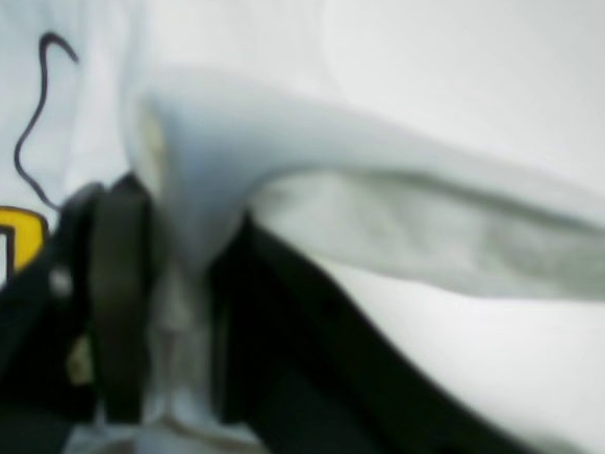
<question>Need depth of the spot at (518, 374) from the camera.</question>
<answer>approximately 17.9 centimetres</answer>
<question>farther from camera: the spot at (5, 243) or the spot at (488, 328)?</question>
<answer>the spot at (5, 243)</answer>
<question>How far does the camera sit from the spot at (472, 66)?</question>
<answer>approximately 19.1 centimetres</answer>
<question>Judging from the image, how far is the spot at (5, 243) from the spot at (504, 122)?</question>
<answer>approximately 17.5 centimetres</answer>
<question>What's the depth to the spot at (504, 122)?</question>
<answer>approximately 18.9 centimetres</answer>
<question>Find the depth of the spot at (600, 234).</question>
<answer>approximately 16.8 centimetres</answer>
